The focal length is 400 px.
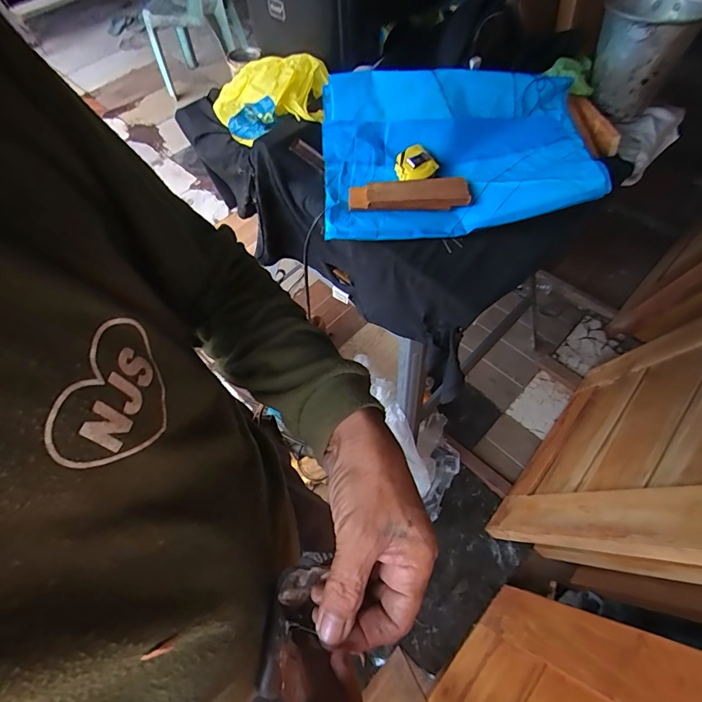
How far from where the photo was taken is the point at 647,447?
0.87 metres

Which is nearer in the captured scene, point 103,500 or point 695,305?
point 103,500

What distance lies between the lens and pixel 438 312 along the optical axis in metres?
0.63

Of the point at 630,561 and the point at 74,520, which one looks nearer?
the point at 74,520

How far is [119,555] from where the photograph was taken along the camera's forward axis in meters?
0.19

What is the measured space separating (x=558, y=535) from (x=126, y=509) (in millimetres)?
930

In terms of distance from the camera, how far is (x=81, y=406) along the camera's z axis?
0.17m

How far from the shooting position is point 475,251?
603 mm

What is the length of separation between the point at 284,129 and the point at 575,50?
1.747 ft

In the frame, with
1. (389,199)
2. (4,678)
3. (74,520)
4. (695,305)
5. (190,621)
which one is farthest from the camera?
(695,305)

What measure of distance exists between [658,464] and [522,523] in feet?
1.17

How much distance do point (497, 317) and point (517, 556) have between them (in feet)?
2.74

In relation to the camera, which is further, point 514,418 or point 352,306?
point 514,418

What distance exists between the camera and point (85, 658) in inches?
6.44

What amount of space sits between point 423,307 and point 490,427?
0.88 meters

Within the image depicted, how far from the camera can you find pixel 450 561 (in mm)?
1163

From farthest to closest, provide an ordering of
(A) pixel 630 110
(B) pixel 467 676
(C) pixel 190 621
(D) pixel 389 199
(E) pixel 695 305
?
(E) pixel 695 305
(B) pixel 467 676
(A) pixel 630 110
(D) pixel 389 199
(C) pixel 190 621

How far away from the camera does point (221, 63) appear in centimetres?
233.2

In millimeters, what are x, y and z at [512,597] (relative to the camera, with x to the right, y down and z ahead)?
(412, 631, 1022)

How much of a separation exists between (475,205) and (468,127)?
0.492 feet

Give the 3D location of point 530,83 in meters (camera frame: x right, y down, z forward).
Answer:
(0.286, -0.426, 0.650)

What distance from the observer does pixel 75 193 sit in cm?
19.0

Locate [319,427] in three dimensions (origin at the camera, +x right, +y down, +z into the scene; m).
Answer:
(-0.023, 0.055, 0.289)
